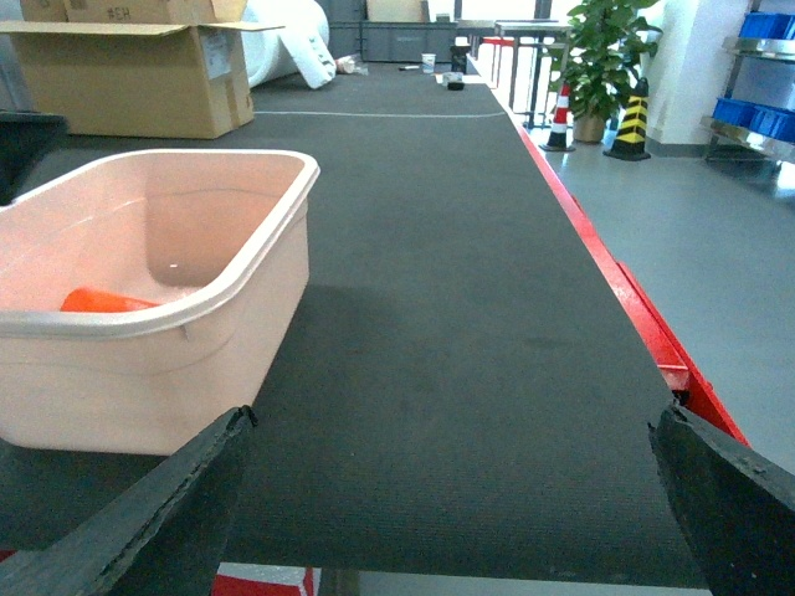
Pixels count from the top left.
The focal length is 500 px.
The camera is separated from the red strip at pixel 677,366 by 468 millimeters.
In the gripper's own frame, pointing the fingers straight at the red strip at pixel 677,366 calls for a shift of 243 millimeters to the right and 212 millimeters down.
